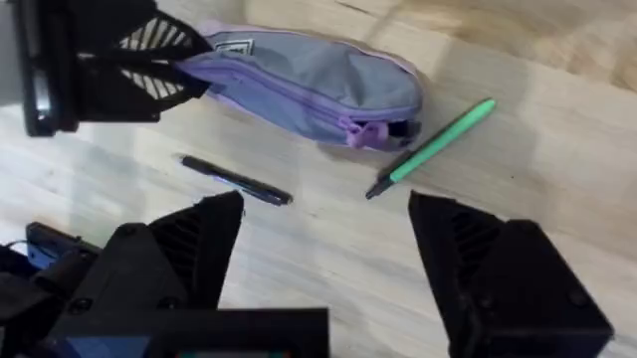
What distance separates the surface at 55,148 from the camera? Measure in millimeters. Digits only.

458

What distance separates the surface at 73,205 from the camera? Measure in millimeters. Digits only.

485

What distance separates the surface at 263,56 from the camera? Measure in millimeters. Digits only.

290

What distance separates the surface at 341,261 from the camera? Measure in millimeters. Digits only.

411

